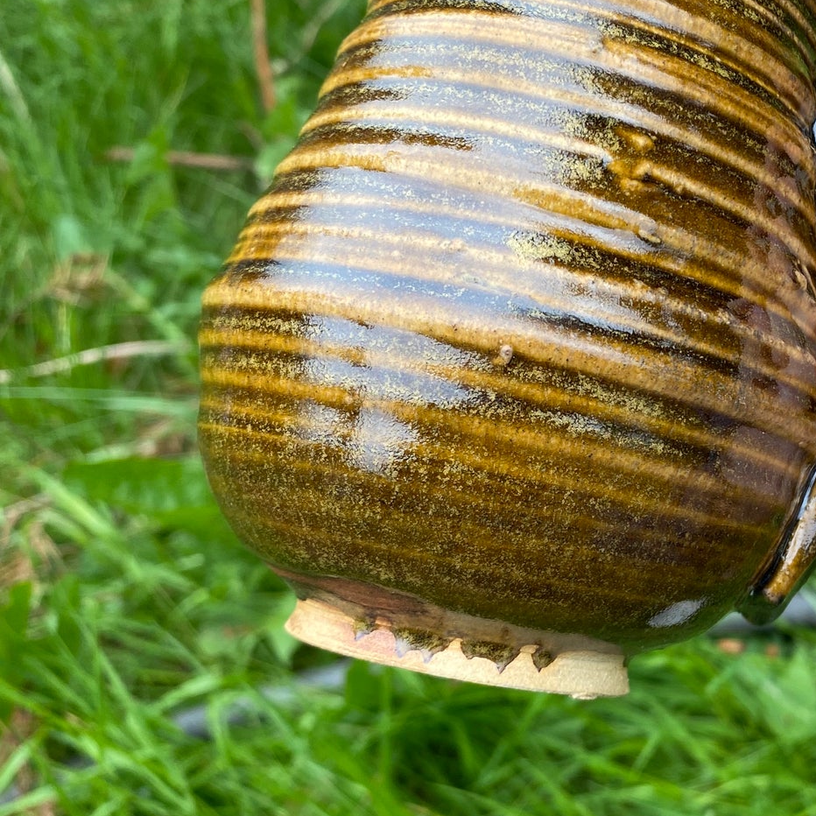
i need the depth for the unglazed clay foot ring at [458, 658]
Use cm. 24.7
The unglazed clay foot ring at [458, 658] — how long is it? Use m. 0.049
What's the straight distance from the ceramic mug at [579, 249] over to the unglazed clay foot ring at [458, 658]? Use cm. 6.1
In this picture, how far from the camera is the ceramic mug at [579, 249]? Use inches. 9.1
